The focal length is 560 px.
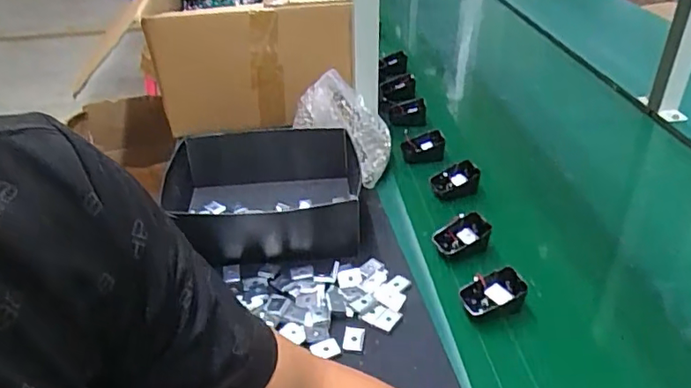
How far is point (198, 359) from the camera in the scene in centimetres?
32.3

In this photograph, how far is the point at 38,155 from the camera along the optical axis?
256 millimetres

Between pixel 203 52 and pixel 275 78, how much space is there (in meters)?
0.134

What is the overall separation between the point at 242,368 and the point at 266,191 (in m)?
0.529

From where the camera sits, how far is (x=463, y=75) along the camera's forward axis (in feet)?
8.674

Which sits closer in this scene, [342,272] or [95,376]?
[95,376]

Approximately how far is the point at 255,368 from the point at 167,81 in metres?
0.777

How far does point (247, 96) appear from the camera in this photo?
982 millimetres

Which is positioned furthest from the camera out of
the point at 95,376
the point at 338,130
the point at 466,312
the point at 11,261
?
the point at 338,130

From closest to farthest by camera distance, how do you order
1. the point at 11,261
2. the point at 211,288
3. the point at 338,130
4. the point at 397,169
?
the point at 11,261
the point at 211,288
the point at 338,130
the point at 397,169

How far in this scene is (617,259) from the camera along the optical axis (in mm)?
1268

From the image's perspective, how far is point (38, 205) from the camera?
9.79 inches

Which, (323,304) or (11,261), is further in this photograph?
(323,304)

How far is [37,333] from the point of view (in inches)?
9.61

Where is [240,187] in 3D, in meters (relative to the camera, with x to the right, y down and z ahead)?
(-0.158, -0.010, 0.847)

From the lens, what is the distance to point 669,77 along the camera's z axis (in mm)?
993

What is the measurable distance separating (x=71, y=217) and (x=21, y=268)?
0.031 meters

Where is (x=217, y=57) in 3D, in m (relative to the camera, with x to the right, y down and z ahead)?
(-0.218, -0.231, 0.957)

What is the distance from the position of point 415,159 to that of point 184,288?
2.101ft

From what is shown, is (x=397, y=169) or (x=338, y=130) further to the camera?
(x=397, y=169)

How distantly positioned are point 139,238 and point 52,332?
6.0 cm

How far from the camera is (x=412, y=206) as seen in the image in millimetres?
862

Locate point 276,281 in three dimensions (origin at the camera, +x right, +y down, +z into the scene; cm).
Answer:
(-8.0, 10.2, 65.6)
